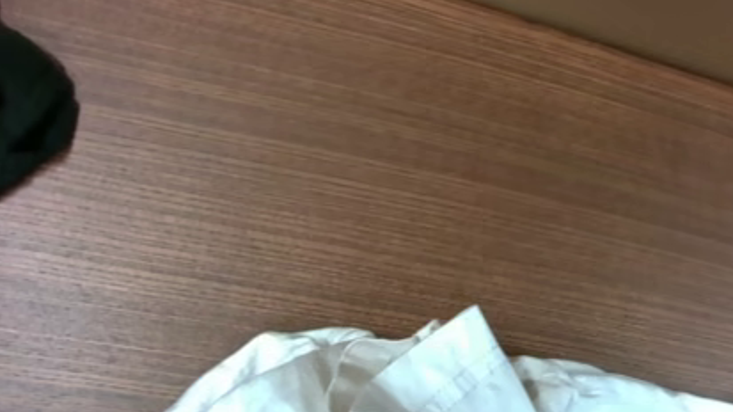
Along the viewing direction, how far away is the point at (565, 182) in centimetres?
Answer: Around 30.0 centimetres
Tell me how far into the scene the point at (545, 95) sits, measured from the camera. Answer in centimetres.
Answer: Around 31.1 centimetres
How far away from the viewer does the point at (153, 301) sit in centimetres?
Answer: Around 26.7 centimetres
Give the 3D distance separating the point at (682, 82) and the point at (565, 182). Answer in centimetres.
Answer: Around 10.0 centimetres
The point at (279, 166) — depth in centimetres?
Answer: Around 28.8 centimetres
Depth reading at the point at (682, 82) in centimetres?
Answer: Around 32.1 centimetres
how far apart the point at (551, 301) and the point at (153, 301)
Answer in centimetres.
Answer: Around 18.9 centimetres
